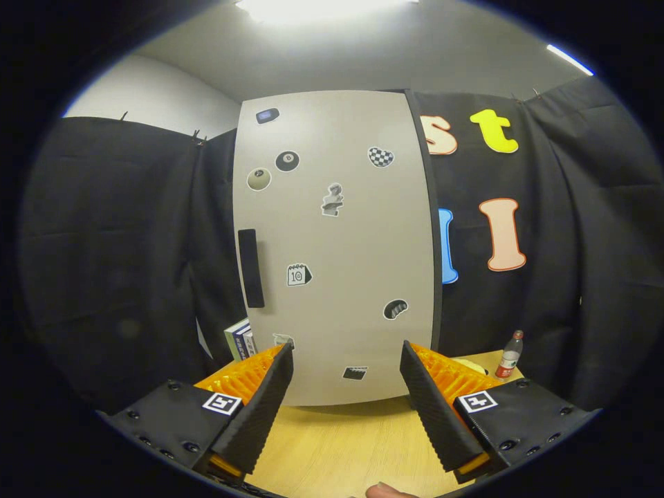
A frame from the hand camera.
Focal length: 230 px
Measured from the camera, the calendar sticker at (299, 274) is 0.301 meters away.
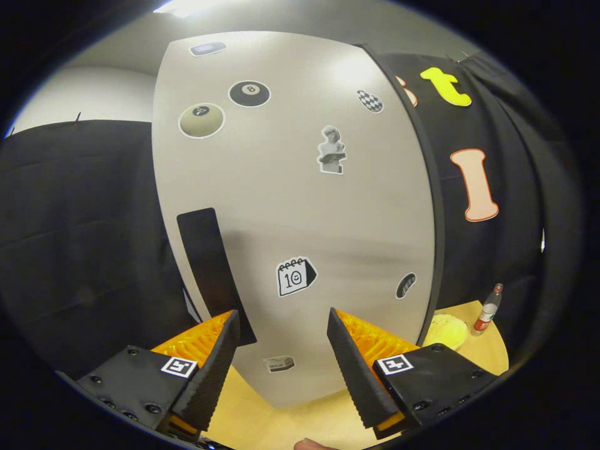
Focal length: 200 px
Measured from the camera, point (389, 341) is 0.092 meters away.
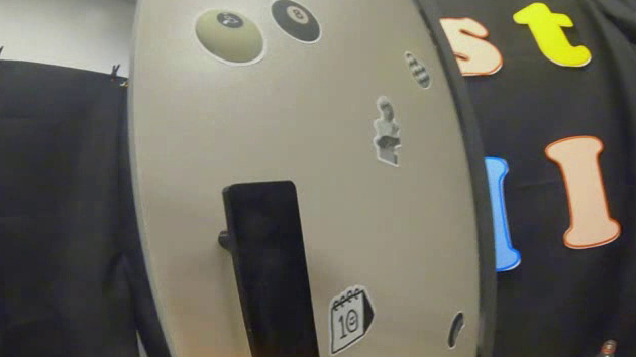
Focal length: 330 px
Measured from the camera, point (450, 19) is 0.797 meters away.
